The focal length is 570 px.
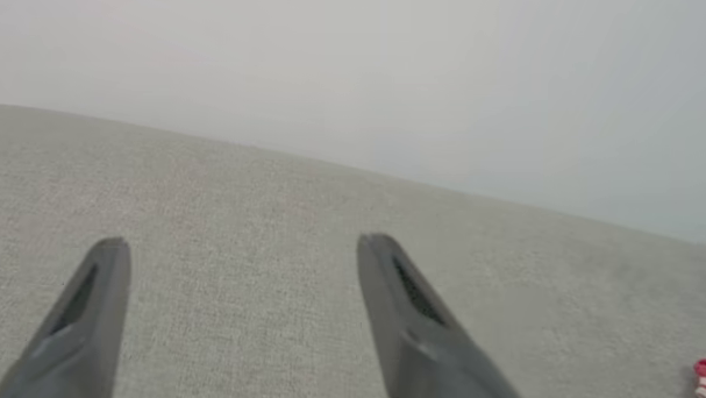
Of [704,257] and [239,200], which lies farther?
[704,257]

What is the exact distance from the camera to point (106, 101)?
61.4cm

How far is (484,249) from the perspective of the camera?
42.1 cm

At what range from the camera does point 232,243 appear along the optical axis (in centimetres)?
34.5

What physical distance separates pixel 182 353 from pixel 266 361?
41 millimetres

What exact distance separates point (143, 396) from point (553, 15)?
0.571m

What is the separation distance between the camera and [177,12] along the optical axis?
58.4cm

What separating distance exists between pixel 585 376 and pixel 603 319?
6.2 cm

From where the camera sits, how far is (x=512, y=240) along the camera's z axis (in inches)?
17.66

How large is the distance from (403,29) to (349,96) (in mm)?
89

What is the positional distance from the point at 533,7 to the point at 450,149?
170 millimetres

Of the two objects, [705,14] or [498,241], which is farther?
[705,14]

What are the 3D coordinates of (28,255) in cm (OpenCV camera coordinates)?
(-17.8, 3.1, 29.0)

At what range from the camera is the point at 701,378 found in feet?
1.101

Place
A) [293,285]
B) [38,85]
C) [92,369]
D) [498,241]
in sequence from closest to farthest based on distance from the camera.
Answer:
[92,369] → [293,285] → [498,241] → [38,85]

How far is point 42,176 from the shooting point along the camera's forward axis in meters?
0.368

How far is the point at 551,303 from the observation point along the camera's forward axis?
1.237 feet

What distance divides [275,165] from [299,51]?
0.202 m

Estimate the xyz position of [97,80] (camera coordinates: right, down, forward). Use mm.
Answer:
(-284, -134, 604)

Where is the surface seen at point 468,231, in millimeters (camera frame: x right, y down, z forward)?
(83, 23, 441)

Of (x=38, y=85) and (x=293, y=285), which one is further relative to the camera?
(x=38, y=85)

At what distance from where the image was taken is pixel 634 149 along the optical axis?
72.0 centimetres

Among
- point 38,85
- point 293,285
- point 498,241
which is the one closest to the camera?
point 293,285
